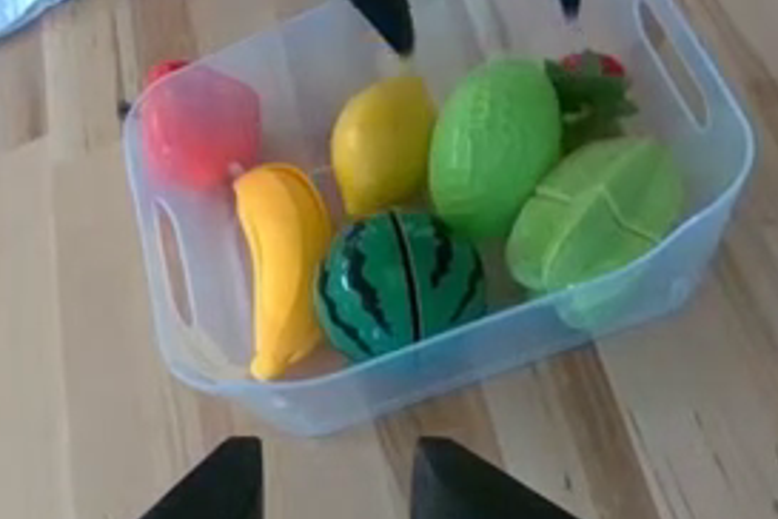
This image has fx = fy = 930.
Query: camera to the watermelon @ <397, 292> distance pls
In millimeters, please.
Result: 326
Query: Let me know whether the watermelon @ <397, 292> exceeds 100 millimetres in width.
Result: no
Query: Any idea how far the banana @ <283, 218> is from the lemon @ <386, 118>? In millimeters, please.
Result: 56
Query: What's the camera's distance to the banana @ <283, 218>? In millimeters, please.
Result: 358
